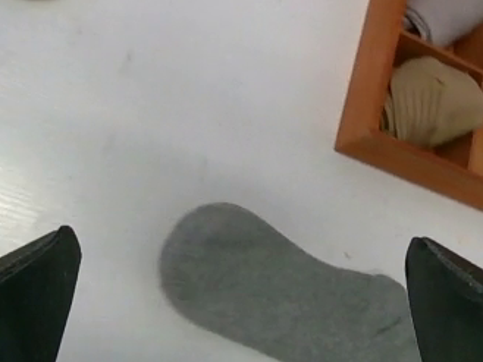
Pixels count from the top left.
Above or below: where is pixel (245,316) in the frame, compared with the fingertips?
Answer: Below.
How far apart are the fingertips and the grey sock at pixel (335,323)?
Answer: 28.4 cm.
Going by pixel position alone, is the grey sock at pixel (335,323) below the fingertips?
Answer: Yes.
